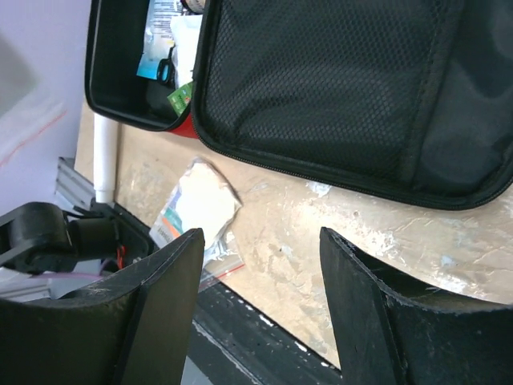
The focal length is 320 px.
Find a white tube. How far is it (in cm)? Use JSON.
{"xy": [106, 127], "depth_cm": 47.9}
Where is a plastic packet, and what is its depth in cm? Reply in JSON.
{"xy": [203, 202], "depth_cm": 35.2}
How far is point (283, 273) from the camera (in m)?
0.30
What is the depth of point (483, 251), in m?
0.20
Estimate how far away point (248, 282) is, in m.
0.33
